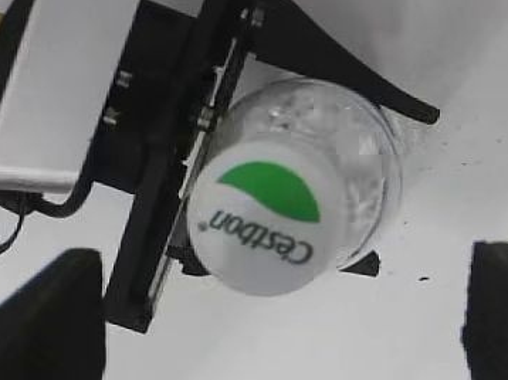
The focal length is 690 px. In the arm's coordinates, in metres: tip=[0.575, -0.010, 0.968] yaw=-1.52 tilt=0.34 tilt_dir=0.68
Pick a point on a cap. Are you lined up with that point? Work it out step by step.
Cap: at (257, 221)
Where the gripper would land: (301, 270)
Offset right in the picture: about -0.009 m
Offset up in the picture: about 0.009 m
Picture right, in the arm's axes = (cos(yaw), sin(yaw)) = (cos(-1.52), sin(-1.52)) = (0.051, -0.999)
Picture up, in the arm's axes = (-sin(yaw), cos(yaw)) = (0.999, 0.051)
Move = offset right * picture right + offset up * picture up = -0.009 * (0.051, -0.999) + 0.009 * (0.999, 0.051) = (0.009, 0.009) m
Target = tip + move = (0.575, -0.010) + (0.009, 0.009) = (0.584, -0.001) m
Distance to move = sqrt(0.009^2 + 0.009^2) = 0.013 m
Lined up (within 0.02 m)? 0.013 < 0.02, so yes
